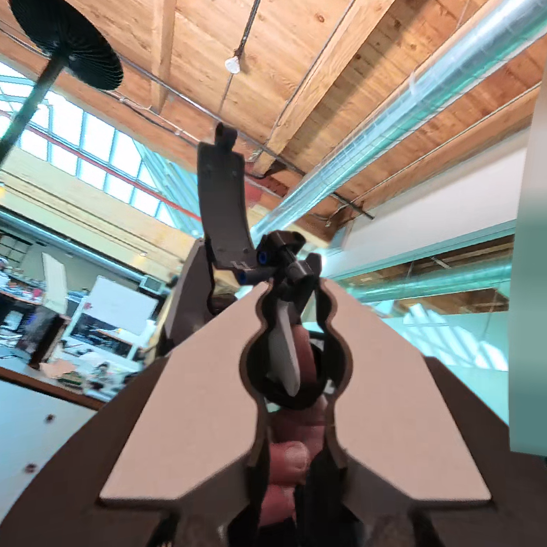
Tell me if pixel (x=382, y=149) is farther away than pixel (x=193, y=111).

No

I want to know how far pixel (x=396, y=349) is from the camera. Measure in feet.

0.3 feet

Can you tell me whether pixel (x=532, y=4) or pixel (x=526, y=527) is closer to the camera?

Pixel (x=526, y=527)

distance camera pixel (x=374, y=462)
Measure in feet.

0.2 feet

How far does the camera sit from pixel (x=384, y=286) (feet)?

14.7 feet

